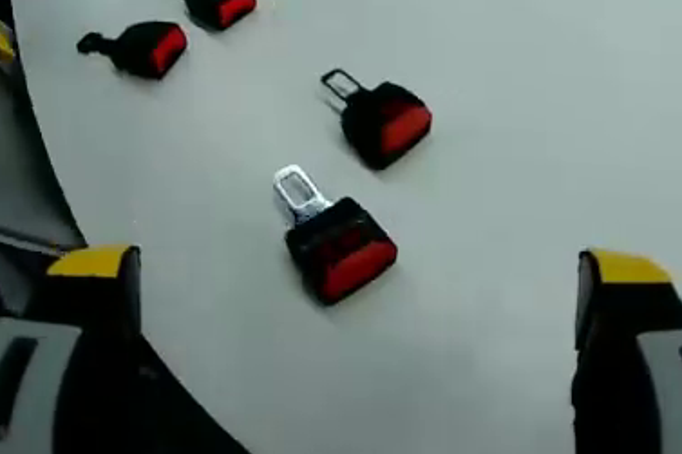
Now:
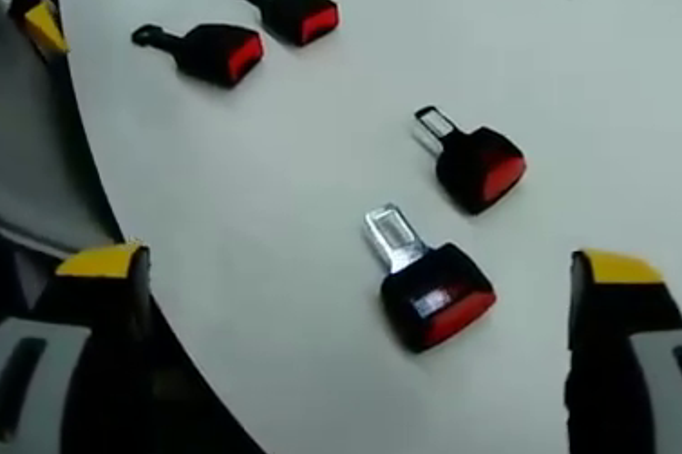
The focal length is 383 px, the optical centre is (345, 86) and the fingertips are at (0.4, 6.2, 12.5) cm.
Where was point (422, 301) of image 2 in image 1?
[322, 253]
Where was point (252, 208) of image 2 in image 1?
[181, 186]
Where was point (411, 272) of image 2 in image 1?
[312, 227]
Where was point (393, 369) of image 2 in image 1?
[305, 321]
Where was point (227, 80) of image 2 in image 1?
[155, 72]
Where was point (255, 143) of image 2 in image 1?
[183, 126]
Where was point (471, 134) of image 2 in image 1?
[374, 90]
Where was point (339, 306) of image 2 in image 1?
[256, 268]
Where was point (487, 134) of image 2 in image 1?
[389, 89]
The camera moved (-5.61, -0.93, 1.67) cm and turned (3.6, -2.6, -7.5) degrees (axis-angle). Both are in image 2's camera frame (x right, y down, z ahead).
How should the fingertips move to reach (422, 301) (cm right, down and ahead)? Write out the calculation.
Same point in image 1: (322, 253)
Lens distortion: too large to triangulate
Depth ~ 16.7 cm
Right of the camera ~ 3.9 cm
Down from the camera ~ 10.8 cm
Offset = (right, down, depth) - fingertips = (3.9, 10.8, 16.7) - (0.4, 6.2, 12.5) = (3.5, 4.6, 4.2) cm
Between the fingers? no
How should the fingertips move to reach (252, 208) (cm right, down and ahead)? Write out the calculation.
Same point in image 1: (181, 186)
Lens distortion: too large to triangulate
Depth ~ 23.1 cm
Right of the camera ~ -5.9 cm
Down from the camera ~ 7.9 cm
Offset = (right, down, depth) - fingertips = (-5.9, 7.9, 23.1) - (0.4, 6.2, 12.5) = (-6.3, 1.7, 10.6) cm
Between the fingers? no
